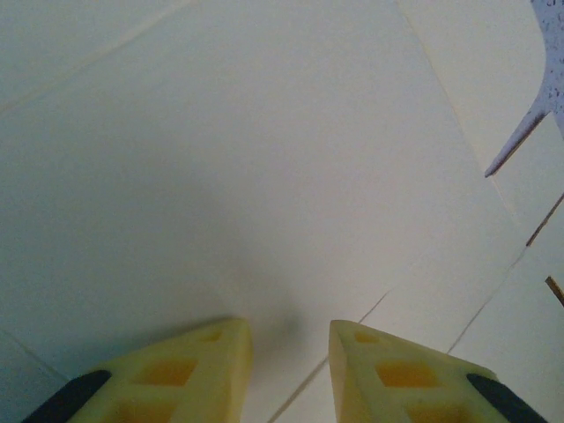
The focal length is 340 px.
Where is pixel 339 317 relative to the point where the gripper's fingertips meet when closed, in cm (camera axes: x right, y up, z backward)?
(1.7, 0.1, -1.3)

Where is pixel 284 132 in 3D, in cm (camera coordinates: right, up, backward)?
(0.1, 2.2, -9.6)

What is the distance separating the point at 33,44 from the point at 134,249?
4.9 cm

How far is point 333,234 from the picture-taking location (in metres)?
0.104

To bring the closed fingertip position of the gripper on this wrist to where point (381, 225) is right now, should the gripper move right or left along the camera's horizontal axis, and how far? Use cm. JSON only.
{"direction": "right", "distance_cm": 3.1}

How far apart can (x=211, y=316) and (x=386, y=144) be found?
7.5 centimetres

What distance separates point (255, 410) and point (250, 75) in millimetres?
93

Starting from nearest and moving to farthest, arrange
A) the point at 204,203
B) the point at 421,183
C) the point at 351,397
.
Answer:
the point at 351,397
the point at 204,203
the point at 421,183

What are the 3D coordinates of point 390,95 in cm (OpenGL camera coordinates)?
(3.5, 3.7, -11.1)

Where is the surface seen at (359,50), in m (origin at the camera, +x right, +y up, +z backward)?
(0.024, 0.050, -0.105)

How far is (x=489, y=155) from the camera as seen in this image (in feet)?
0.435

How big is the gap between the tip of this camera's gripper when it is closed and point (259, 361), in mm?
12

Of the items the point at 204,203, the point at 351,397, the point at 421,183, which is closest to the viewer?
the point at 351,397

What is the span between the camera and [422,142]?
0.385 feet

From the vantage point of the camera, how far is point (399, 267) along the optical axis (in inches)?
4.55

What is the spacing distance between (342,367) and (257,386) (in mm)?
33

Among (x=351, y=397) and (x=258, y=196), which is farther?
(x=258, y=196)

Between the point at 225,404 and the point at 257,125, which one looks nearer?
the point at 225,404

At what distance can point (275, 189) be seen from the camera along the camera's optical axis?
3.75 inches

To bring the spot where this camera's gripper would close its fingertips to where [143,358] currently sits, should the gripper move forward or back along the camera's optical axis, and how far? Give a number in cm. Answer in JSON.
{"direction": "back", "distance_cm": 2.4}

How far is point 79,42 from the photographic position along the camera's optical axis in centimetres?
7.5

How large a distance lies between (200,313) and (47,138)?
0.176 feet

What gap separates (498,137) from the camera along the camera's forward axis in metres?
0.134

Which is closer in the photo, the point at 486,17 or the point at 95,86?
the point at 95,86

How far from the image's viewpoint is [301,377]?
0.102 m

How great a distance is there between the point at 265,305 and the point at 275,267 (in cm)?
1.1

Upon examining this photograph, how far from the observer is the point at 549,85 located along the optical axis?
0.146 metres
